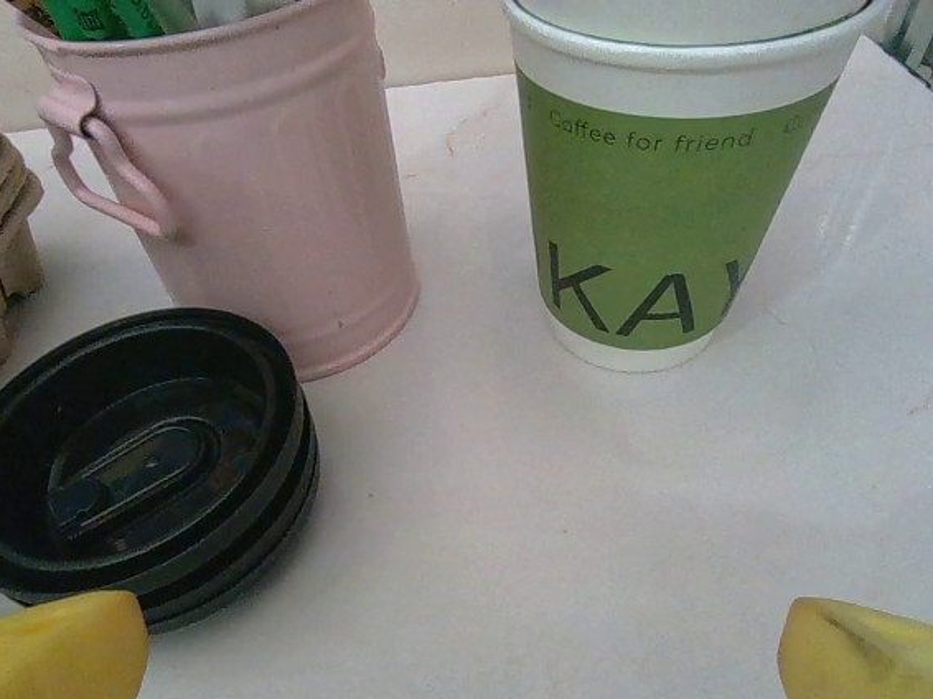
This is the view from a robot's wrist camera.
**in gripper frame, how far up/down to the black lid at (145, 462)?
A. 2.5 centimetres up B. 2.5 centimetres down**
B. 2.5 centimetres down

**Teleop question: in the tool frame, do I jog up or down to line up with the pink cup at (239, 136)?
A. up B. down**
A. up

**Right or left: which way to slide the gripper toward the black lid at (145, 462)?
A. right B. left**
B. left

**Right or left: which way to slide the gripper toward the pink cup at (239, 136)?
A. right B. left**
B. left

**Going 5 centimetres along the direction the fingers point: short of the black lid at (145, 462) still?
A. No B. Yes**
B. Yes

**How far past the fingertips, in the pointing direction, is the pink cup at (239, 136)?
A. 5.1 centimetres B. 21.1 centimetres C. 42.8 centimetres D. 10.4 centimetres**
D. 10.4 centimetres

